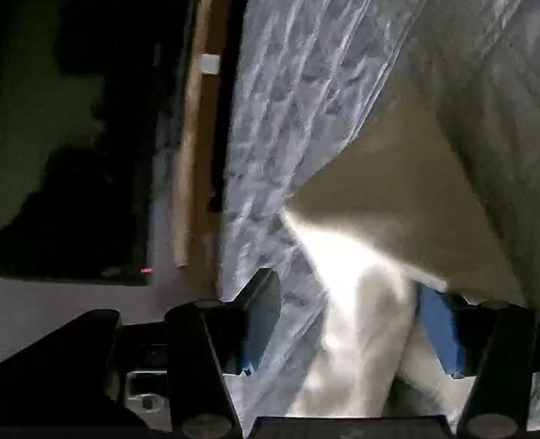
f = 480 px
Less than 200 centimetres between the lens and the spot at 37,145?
yes

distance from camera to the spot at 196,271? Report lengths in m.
About 0.908 metres.

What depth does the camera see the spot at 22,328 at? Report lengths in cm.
The depth is 112.4 centimetres.

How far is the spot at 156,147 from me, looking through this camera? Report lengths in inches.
Estimated at 38.8 inches.

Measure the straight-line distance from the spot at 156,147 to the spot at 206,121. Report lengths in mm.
Roughly 189 millimetres.

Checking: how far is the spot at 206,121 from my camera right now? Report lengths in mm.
Maybe 846 millimetres.

